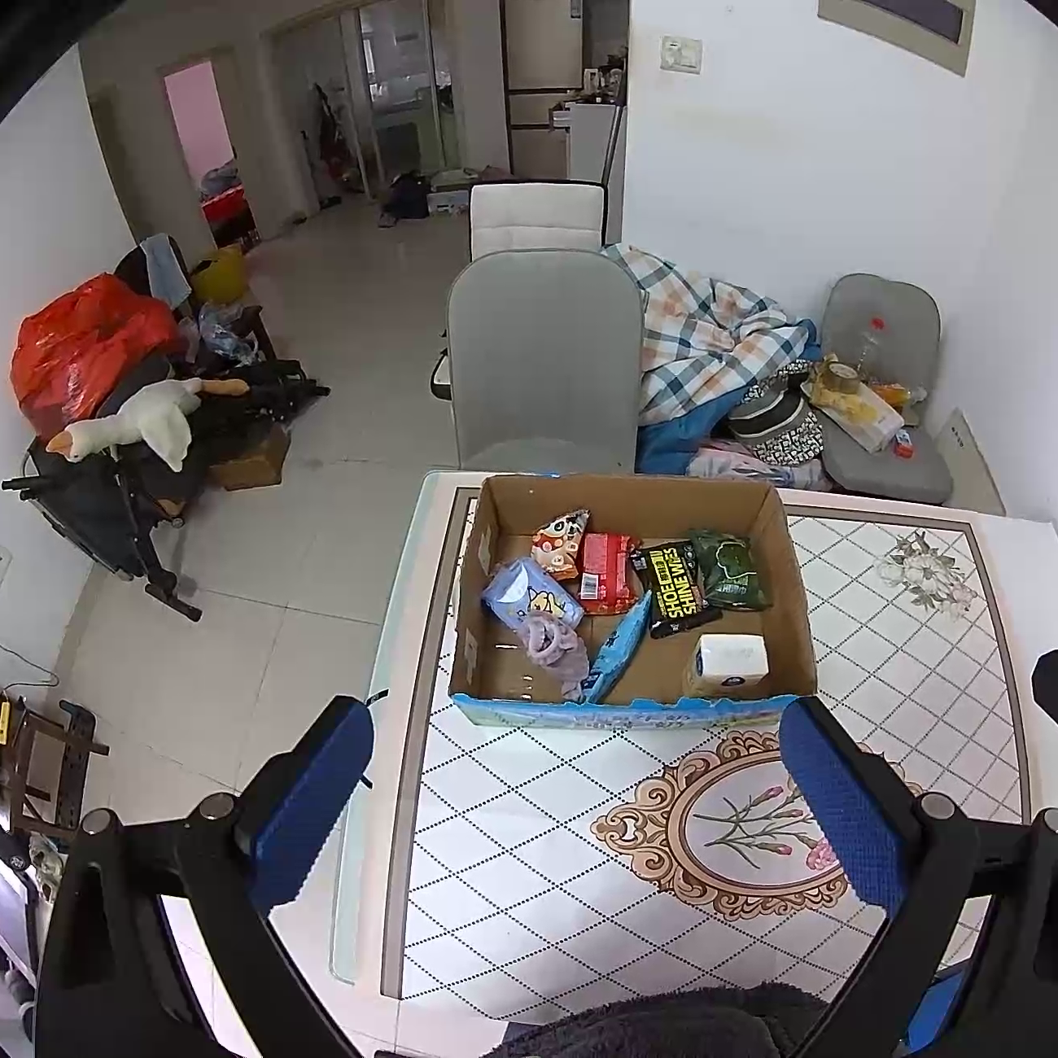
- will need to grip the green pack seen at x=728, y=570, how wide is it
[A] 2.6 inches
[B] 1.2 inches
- A
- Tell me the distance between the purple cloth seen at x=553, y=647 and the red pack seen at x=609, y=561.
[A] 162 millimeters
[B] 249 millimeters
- A
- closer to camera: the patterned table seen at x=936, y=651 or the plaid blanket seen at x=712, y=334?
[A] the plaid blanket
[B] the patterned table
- B
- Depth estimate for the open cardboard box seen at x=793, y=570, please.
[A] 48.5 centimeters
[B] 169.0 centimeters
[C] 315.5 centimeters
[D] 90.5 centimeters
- A
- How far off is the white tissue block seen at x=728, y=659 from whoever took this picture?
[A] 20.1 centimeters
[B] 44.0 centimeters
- B
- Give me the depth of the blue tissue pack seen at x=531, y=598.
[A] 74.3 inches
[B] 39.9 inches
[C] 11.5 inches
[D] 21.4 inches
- D
